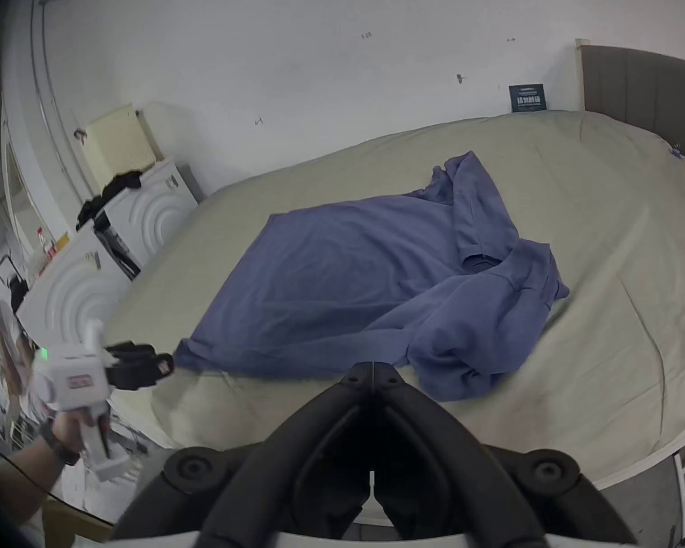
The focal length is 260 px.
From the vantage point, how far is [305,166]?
1.024m

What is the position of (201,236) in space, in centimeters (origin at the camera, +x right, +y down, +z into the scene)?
(-52.2, -12.6, 85.8)

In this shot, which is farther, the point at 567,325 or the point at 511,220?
the point at 511,220

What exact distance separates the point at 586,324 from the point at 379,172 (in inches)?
24.29

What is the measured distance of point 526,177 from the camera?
0.413 m

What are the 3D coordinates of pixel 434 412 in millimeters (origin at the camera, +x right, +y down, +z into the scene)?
(27, 44, 69)

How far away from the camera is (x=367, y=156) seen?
824mm

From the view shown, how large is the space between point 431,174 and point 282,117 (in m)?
0.903

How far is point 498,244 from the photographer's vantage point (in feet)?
1.018

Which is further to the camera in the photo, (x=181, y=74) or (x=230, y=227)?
(x=181, y=74)

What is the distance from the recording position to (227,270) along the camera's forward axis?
23.20 inches

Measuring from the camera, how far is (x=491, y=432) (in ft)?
0.602

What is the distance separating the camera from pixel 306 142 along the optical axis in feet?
3.794

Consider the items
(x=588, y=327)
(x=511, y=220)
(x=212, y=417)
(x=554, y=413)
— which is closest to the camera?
(x=554, y=413)

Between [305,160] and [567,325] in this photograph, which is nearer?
[567,325]

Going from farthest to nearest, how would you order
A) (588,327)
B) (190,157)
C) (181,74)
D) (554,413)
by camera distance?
(190,157)
(181,74)
(588,327)
(554,413)

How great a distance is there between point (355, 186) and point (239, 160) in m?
0.990

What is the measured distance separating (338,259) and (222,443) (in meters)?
0.342

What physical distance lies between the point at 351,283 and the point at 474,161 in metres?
0.387

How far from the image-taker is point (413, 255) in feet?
1.209

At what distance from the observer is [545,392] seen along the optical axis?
18.1 cm

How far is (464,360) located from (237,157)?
58.79 inches

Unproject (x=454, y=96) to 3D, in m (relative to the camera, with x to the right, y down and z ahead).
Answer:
(0.465, -0.760, 0.849)
